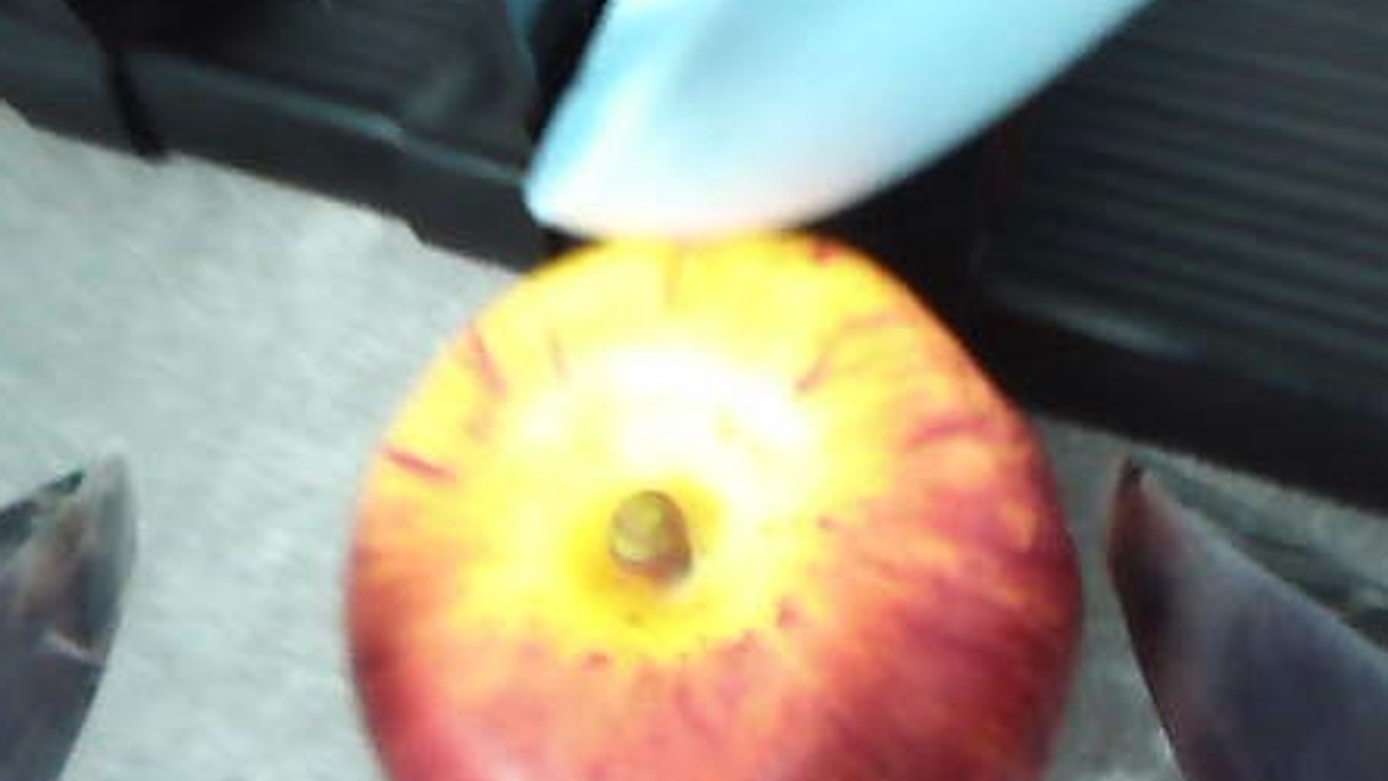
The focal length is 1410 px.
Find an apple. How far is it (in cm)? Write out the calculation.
Pixel: (714, 579)
Edges: (358, 533), (1074, 649)
Span in the image = sqrt((1074 - 358)^2 + (649 - 533)^2) = 725 px
Physical span ≈ 6.3 cm
Distance from the camera = focal length * physical span / span in the image = 1410 * 6.3 / 725 = 12.3 cm
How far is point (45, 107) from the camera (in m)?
0.223
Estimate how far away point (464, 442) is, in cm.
12.6
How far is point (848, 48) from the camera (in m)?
0.087
